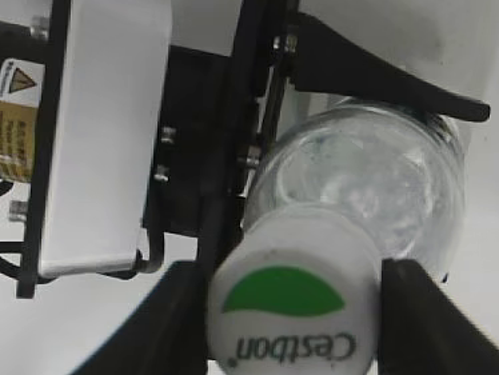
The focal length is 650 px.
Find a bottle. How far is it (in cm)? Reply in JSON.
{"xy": [359, 188], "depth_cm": 16.0}
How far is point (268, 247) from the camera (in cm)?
10.4
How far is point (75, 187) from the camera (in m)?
0.140
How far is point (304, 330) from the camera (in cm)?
10.3
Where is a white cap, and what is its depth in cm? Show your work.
Location: (294, 295)
Opposite edges: (209, 304), (378, 311)
Span in pixels = √((378 − 209)² + (311 − 304)²) = 169 px
Actual span ≈ 2.7 cm
Depth = focal length × actual span ÷ span in pixels = 650 × 2.7 ÷ 169 = 10.4 cm
